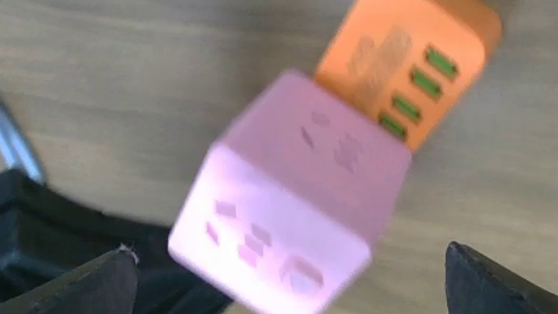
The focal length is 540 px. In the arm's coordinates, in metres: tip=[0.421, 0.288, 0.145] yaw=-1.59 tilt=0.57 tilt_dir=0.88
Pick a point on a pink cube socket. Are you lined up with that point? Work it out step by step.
Pink cube socket: at (287, 209)
Going straight down, the gripper lands at: (316, 226)
Error right in the picture ≈ -0.009 m
Error up in the picture ≈ 0.004 m
Picture right, in the arm's axes = (cos(yaw), sin(yaw)) = (cos(-1.59), sin(-1.59)) = (-0.019, -1.000)
Picture up, in the arm's axes = (-sin(yaw), cos(yaw)) = (1.000, -0.019)
Move = error right × picture right + error up × picture up = -0.009 × (-0.019, -1.000) + 0.004 × (1.000, -0.019) = (0.004, 0.009) m
New position = tip + move = (0.421, 0.288) + (0.004, 0.009) = (0.425, 0.297) m
Distance to move = √(0.004² + 0.009²) = 0.010 m
Lined up (within 0.02 m)? 0.010 < 0.02, so yes
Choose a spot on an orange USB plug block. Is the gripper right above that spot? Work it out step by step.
Orange USB plug block: at (415, 42)
Going straight down, the gripper lands at: (316, 226)
Error right in the picture ≈ 0.011 m
Error up in the picture ≈ 0.044 m
Picture right, in the arm's axes = (cos(yaw), sin(yaw)) = (cos(-1.59), sin(-1.59)) = (-0.019, -1.000)
Picture up, in the arm's axes = (-sin(yaw), cos(yaw)) = (1.000, -0.019)
Move = error right × picture right + error up × picture up = 0.011 × (-0.019, -1.000) + 0.044 × (1.000, -0.019) = (0.044, -0.012) m
New position = tip + move = (0.421, 0.288) + (0.044, -0.012) = (0.465, 0.276) m
Distance to move = √(0.044² + (-0.012)²) = 0.046 m
Lined up (within 0.02 m)? 0.046 ≥ 0.02, so no
